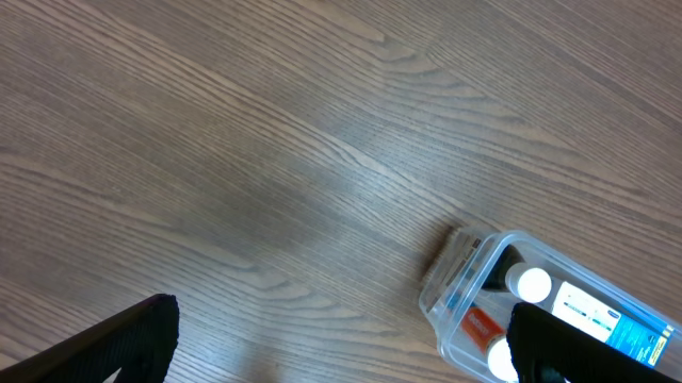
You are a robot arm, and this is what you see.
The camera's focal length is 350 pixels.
Relative to my fingers, the container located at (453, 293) is on my right.
The container has a depth from the camera of 322 mm.
